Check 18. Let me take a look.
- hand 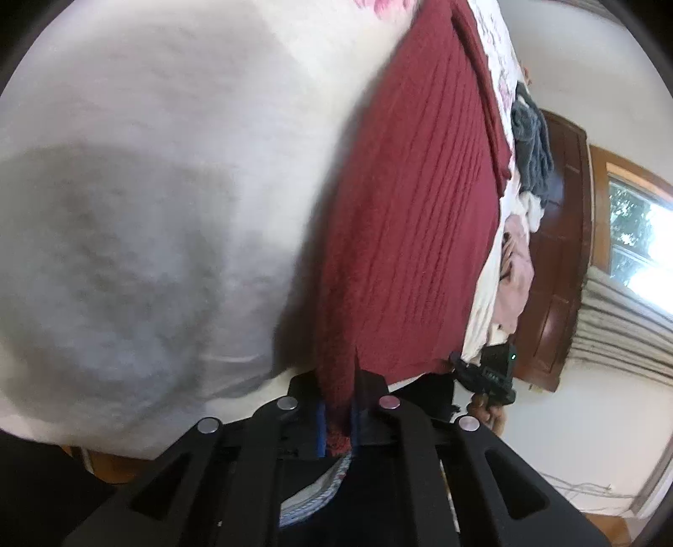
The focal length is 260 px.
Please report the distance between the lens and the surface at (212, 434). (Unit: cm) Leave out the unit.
5.9
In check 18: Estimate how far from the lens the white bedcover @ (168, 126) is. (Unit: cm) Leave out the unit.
3.6
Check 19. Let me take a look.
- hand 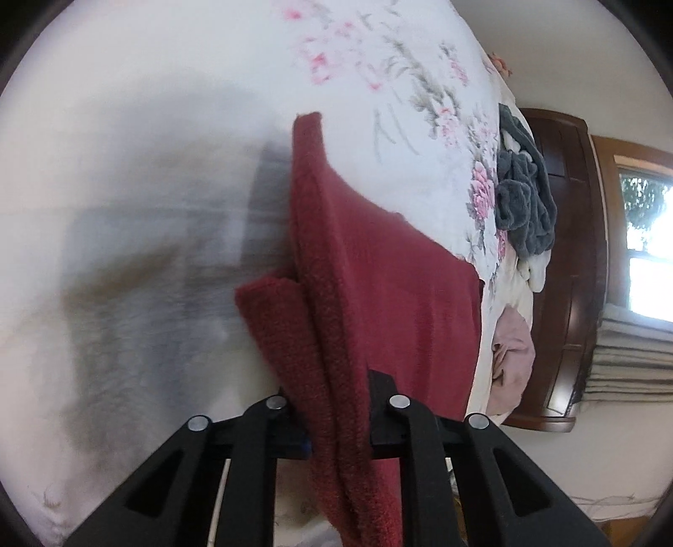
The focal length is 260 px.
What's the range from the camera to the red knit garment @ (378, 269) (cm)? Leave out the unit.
20.5
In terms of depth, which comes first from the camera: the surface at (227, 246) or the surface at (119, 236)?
surface at (119, 236)
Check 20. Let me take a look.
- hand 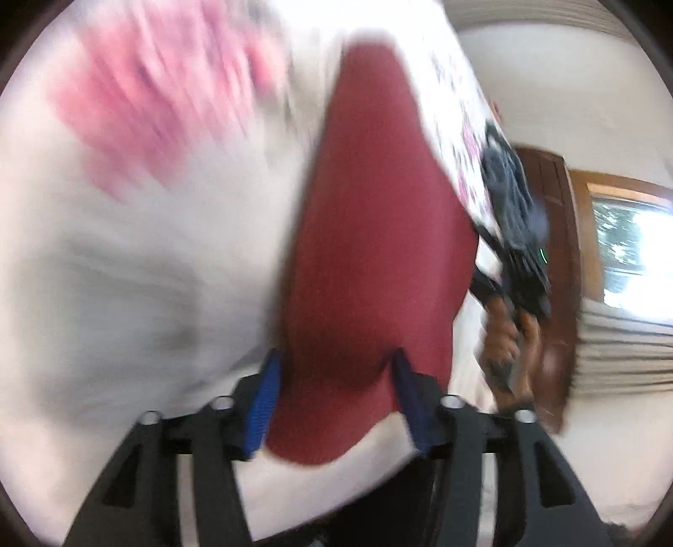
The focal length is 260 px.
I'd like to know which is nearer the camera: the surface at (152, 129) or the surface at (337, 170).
surface at (152, 129)
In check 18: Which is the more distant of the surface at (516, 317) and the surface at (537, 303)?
surface at (537, 303)
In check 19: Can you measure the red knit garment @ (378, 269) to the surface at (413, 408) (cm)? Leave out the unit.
14.1
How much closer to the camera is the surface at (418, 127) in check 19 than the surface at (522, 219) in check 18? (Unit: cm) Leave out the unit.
58.8
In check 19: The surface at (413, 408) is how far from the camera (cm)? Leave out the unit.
7.4
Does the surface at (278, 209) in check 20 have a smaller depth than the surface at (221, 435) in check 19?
no
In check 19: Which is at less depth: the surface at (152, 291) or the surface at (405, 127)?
surface at (152, 291)
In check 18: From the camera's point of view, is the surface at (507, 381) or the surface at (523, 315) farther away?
surface at (523, 315)
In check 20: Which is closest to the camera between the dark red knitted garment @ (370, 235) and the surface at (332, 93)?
dark red knitted garment @ (370, 235)
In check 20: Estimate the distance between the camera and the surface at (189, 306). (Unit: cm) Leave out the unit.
8.8
